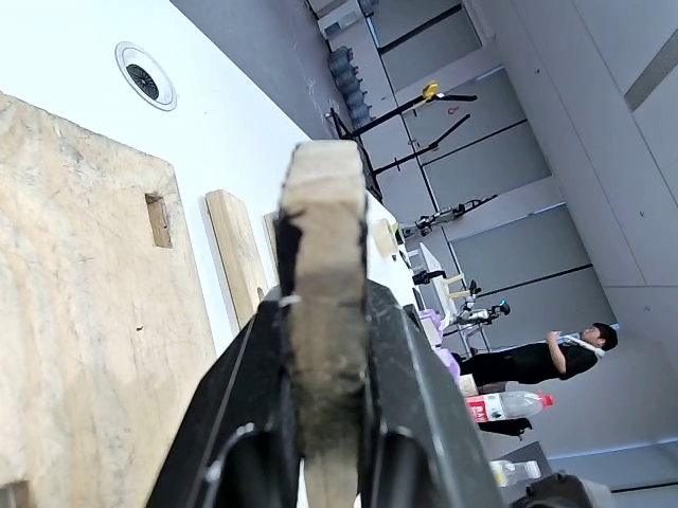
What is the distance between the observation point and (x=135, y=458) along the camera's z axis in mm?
149

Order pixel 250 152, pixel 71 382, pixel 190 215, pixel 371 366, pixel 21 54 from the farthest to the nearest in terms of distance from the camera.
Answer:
1. pixel 250 152
2. pixel 190 215
3. pixel 21 54
4. pixel 71 382
5. pixel 371 366

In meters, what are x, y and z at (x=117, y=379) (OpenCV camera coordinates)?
(-0.106, 0.051, 0.153)

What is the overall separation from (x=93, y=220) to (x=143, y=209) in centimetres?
3.4

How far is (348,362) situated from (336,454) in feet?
0.080

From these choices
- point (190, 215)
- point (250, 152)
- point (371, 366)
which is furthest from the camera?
point (250, 152)

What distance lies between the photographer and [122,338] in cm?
16.1

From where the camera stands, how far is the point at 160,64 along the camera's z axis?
11.81 inches

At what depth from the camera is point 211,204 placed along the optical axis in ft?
0.951

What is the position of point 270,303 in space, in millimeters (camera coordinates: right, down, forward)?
(-17, 8, 76)

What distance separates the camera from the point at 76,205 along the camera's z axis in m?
0.162

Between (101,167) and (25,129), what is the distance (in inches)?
1.40

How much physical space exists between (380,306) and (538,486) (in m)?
0.282

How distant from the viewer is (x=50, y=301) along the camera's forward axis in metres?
0.138

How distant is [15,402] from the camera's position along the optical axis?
0.116 metres

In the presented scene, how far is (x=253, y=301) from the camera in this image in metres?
0.279

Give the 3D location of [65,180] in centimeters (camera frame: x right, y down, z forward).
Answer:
(-13.8, -4.6, 16.1)

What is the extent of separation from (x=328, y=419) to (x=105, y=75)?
0.301 metres

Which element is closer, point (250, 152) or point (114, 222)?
point (114, 222)

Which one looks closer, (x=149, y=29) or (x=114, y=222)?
(x=114, y=222)

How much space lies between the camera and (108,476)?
136 millimetres

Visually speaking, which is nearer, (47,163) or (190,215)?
(47,163)

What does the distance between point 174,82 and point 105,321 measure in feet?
0.861
